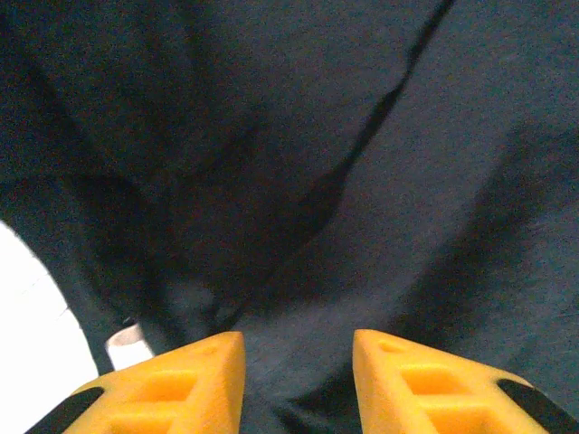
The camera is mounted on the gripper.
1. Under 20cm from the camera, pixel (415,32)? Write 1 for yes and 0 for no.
1
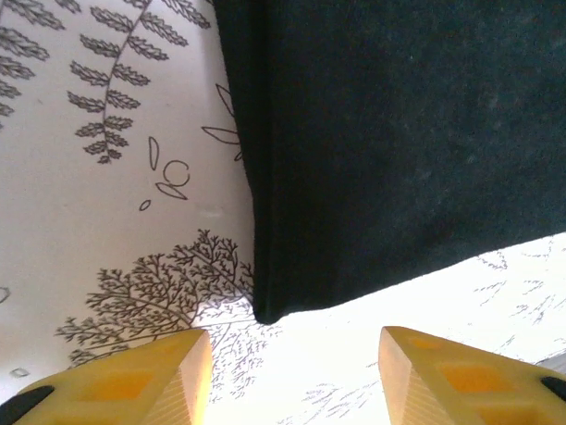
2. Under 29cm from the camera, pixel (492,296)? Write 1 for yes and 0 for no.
1
